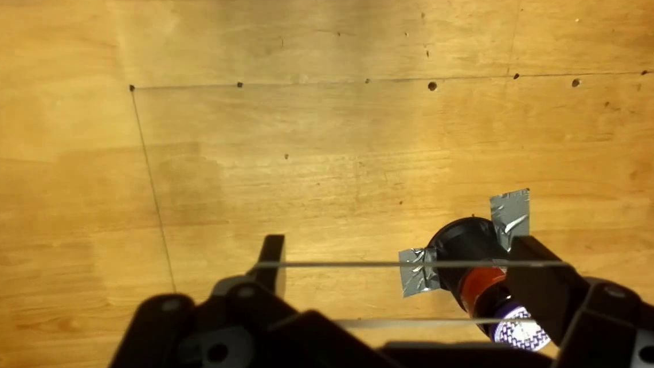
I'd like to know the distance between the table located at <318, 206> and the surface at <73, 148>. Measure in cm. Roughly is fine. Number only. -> 26
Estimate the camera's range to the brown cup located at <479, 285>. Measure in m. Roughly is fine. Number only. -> 0.43
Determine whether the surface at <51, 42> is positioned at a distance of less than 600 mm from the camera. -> yep
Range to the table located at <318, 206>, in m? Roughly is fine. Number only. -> 0.47
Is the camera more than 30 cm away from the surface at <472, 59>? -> yep
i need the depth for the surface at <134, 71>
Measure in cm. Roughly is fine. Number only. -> 39
